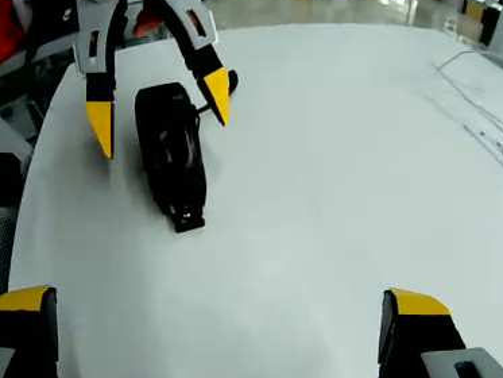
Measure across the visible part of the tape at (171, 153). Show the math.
True span ≈ 11.8 cm
Edges: (163, 83), (180, 231)
Span in the image = √((180 − 163)² + (231 − 83)²) = 149 px
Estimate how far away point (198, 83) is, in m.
0.230
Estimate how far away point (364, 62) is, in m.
0.424
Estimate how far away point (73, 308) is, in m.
0.166
